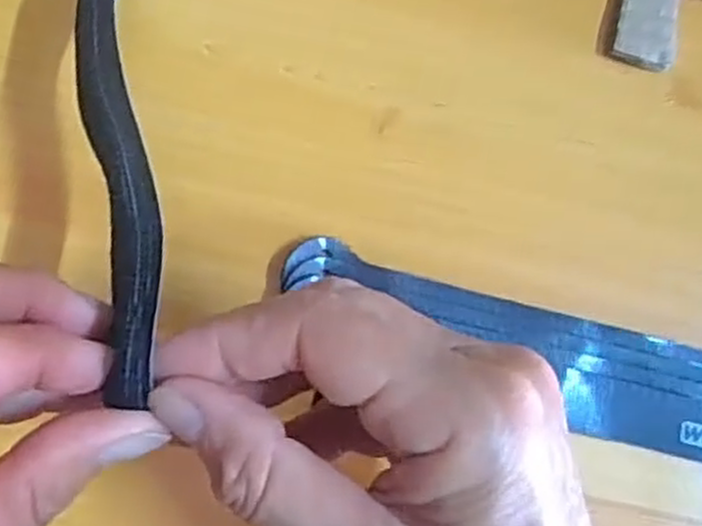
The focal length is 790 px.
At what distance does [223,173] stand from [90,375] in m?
0.11

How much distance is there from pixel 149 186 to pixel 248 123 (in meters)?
0.08

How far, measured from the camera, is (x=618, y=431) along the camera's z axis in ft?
0.85

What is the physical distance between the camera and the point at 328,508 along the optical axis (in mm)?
164

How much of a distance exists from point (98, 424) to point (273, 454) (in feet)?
0.13

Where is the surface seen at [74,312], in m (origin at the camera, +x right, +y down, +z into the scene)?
(-0.065, 0.012, 0.184)

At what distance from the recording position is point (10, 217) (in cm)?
25.5

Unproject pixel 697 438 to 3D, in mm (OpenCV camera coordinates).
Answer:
(110, 55, 256)

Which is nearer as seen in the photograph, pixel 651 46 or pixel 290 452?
pixel 290 452

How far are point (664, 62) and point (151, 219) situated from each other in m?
0.18

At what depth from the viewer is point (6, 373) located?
161mm

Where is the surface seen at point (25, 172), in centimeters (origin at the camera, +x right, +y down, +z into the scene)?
(-10.8, -3.0, 25.8)

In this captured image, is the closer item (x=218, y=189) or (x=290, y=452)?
(x=290, y=452)

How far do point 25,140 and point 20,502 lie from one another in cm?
13.4

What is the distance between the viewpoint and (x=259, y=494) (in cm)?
16.5

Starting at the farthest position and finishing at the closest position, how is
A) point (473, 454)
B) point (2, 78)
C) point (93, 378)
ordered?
point (2, 78)
point (93, 378)
point (473, 454)

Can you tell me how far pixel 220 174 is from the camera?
0.27 m

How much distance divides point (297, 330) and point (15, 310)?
6.4cm

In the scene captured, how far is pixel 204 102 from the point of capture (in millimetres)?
269

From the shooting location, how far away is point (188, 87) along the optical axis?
267mm

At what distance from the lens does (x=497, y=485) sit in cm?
15.2

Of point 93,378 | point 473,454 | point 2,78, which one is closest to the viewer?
point 473,454

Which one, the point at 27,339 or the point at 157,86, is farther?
the point at 157,86
